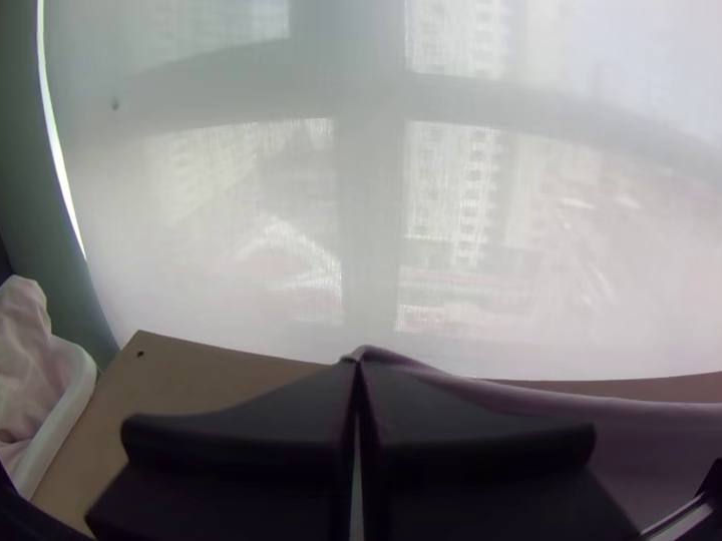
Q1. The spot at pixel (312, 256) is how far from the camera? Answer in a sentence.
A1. I'd say 45.2cm.

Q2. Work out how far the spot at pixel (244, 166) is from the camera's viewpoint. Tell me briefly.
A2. About 39.6cm.

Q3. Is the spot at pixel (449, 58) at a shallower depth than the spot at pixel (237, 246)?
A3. yes

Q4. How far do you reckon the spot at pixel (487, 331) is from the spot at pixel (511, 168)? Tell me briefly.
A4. Around 23.3cm, point to point.

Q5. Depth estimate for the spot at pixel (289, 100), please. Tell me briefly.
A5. 34.7cm, roughly.

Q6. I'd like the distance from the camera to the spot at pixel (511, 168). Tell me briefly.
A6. 35.4cm, roughly.

